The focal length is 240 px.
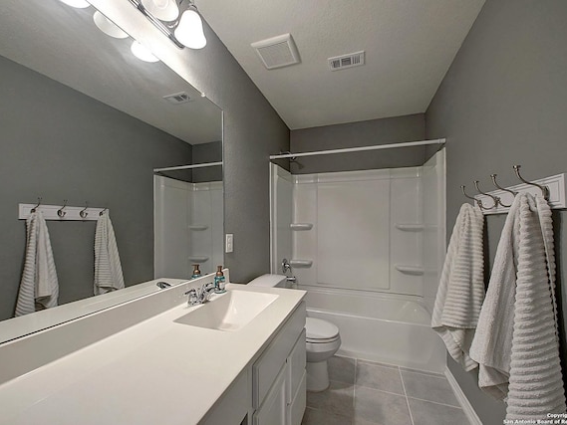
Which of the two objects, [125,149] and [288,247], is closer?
[125,149]

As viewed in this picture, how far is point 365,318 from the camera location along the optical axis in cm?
226

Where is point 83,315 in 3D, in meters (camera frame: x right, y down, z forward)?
(-0.66, 0.34, 0.77)

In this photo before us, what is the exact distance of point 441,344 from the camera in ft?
6.78

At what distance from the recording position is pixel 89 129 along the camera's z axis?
2.65 ft

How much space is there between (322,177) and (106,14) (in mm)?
2467

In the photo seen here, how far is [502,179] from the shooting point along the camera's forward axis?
1226mm

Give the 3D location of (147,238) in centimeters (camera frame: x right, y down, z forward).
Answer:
(-62, 12, 108)

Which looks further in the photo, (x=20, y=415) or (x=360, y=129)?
(x=360, y=129)

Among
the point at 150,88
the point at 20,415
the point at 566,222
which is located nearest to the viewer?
the point at 20,415

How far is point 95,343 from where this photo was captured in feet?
2.53

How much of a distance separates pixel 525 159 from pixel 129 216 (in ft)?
5.40

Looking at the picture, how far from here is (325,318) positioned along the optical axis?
2.35 meters

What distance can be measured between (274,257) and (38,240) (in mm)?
1909

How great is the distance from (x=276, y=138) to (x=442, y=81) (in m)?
1.51

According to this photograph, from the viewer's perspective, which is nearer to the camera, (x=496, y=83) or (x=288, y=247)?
(x=496, y=83)

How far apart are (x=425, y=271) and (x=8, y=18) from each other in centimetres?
310

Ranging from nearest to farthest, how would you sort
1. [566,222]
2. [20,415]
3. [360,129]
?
[20,415] → [566,222] → [360,129]

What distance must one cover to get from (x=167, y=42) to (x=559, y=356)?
6.48ft

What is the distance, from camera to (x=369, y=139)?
289 cm

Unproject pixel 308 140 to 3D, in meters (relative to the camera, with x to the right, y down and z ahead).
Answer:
(0.30, -0.91, 3.10)

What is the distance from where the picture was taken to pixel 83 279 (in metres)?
0.79

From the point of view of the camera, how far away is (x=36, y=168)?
652mm
